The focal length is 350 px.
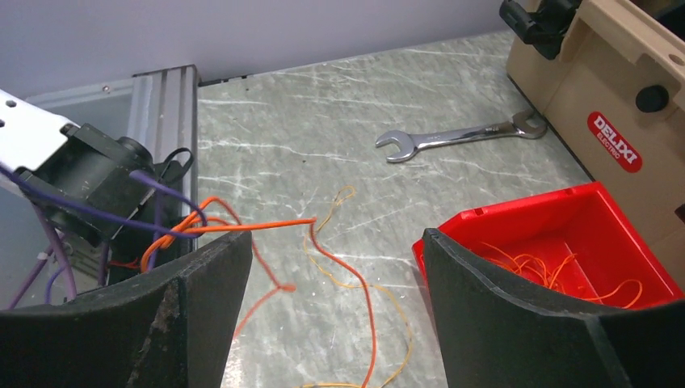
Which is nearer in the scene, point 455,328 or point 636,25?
point 455,328

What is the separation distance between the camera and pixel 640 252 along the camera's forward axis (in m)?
0.287

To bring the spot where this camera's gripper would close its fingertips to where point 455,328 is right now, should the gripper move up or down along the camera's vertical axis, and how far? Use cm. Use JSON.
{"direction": "down", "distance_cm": 2.2}

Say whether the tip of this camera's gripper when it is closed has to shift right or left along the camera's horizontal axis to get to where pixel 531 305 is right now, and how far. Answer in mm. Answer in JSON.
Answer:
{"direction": "right", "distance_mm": 42}

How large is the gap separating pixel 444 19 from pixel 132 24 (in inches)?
18.77

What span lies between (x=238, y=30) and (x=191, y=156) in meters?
0.218

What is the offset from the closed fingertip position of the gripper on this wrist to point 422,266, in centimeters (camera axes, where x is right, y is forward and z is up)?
(7.7, 18.8, -5.2)

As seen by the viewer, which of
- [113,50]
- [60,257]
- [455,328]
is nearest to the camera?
[455,328]

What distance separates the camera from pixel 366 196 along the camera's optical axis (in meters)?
0.418

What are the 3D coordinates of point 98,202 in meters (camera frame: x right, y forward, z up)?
(-0.198, 0.275, -0.008)

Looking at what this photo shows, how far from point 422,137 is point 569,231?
19.8cm

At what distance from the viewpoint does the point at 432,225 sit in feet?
1.293

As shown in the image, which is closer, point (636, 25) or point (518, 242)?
point (636, 25)

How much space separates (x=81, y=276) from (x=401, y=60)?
0.508 m

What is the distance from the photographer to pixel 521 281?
0.290 ft

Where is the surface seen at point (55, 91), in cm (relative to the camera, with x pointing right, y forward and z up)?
(-45.2, 53.3, 15.5)

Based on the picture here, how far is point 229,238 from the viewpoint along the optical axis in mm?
127

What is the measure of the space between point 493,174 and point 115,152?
1.300 feet

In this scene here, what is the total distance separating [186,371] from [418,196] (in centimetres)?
35.0

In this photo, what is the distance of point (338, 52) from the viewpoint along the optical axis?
0.586 metres

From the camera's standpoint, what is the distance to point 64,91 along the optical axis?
0.532 m

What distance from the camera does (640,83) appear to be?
1.044ft

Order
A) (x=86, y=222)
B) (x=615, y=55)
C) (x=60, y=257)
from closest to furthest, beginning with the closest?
(x=86, y=222)
(x=60, y=257)
(x=615, y=55)

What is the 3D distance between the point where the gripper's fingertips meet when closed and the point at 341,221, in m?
0.253

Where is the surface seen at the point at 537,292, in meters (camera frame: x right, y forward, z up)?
(0.044, 0.081, -0.023)

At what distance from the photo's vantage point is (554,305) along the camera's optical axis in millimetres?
68
